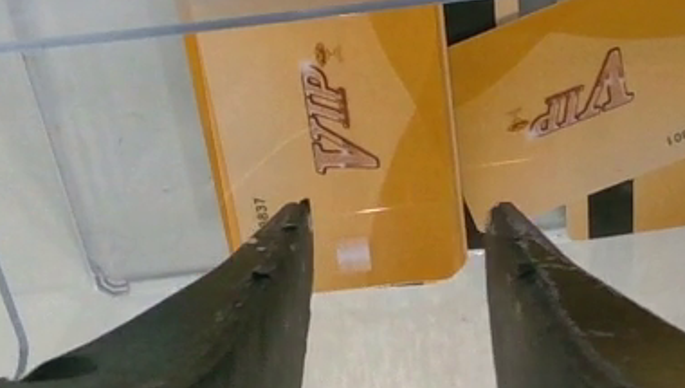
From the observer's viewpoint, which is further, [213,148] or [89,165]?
[89,165]

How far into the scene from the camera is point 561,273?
4.18 inches

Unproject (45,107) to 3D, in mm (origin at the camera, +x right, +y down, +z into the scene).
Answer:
(-76, -23, 206)

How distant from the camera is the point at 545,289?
0.100m

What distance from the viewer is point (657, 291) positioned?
0.228m

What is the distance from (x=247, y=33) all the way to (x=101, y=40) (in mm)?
40

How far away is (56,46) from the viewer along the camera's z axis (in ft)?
0.644

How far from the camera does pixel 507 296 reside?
0.360 ft

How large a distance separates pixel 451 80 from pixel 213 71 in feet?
0.190

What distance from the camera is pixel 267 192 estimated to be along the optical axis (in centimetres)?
19.5

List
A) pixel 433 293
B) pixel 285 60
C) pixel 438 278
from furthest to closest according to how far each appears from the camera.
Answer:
pixel 433 293
pixel 438 278
pixel 285 60

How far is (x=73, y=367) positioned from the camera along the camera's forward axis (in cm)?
7.9

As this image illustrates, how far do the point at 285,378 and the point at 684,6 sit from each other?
13.5cm

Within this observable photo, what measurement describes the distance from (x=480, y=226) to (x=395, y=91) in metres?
0.051

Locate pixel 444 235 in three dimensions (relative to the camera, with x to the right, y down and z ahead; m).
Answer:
(0.027, 0.010, 0.201)

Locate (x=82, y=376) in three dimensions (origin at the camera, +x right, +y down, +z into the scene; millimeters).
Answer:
(-24, 16, 75)

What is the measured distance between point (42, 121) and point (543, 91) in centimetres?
13.0

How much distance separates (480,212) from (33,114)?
0.120 metres

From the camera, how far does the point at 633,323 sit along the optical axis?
8.9 cm

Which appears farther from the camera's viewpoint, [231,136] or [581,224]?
[581,224]

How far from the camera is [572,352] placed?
0.259 feet

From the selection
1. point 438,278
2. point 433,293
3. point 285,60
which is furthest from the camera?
point 433,293
